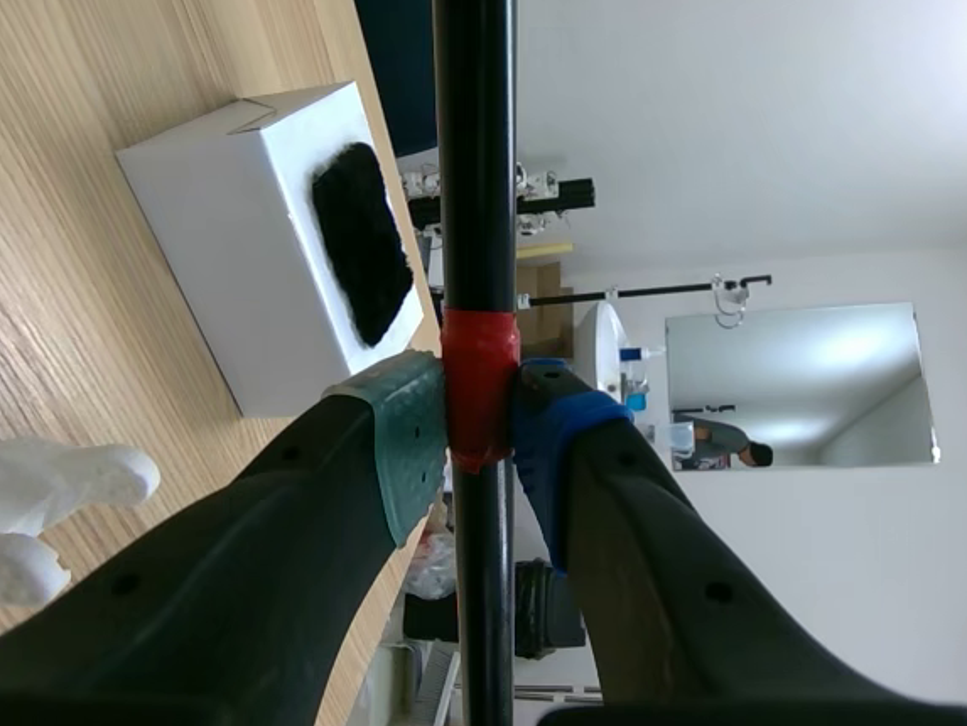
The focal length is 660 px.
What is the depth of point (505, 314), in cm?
11.0
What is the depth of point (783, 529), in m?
2.46
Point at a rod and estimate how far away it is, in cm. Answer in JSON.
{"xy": [475, 147], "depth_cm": 9.9}
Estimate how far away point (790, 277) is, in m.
2.70
